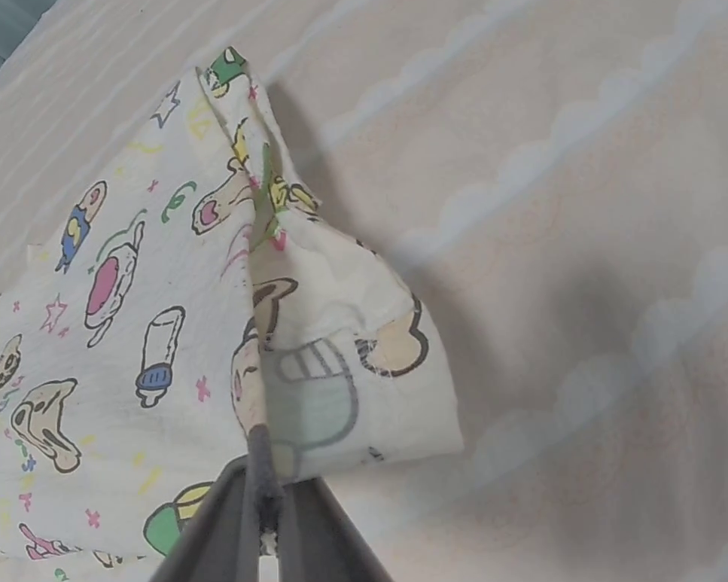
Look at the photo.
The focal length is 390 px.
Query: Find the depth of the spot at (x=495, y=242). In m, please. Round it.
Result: 0.14 m
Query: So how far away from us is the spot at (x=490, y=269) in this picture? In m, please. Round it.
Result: 0.14 m
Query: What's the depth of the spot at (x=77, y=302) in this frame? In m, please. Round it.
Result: 0.16 m
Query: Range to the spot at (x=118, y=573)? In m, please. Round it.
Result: 0.14 m
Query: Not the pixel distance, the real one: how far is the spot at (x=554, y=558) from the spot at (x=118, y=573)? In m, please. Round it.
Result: 0.19 m
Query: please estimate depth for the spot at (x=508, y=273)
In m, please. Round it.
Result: 0.14 m
